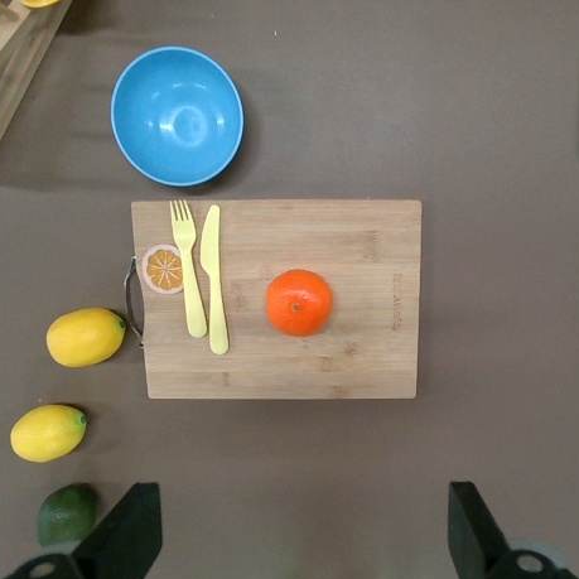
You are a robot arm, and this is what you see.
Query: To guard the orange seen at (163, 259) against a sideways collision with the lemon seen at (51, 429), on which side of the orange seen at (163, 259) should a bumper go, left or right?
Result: left
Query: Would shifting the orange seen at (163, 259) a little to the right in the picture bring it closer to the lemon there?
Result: no
